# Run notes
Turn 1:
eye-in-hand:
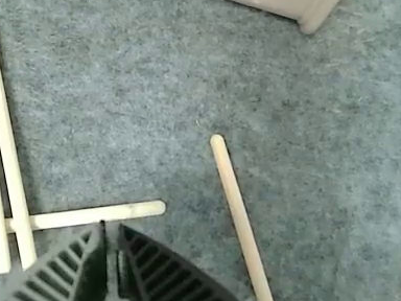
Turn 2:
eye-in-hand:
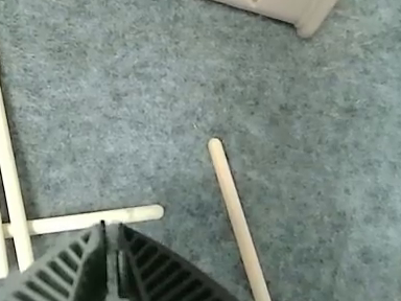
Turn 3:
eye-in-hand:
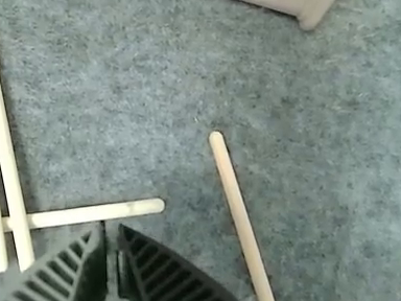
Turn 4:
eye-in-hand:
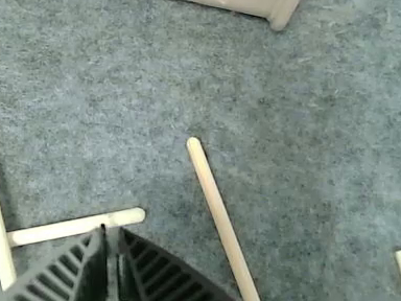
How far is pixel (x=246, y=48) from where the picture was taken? 21.0 centimetres.
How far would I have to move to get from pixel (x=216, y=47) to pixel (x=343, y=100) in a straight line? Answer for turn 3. 5.9 centimetres.
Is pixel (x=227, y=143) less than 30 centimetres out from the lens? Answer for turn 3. Yes.
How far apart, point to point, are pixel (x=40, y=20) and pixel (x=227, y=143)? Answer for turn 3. 9.6 centimetres.
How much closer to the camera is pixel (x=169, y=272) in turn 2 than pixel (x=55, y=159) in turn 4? 7.5 centimetres.
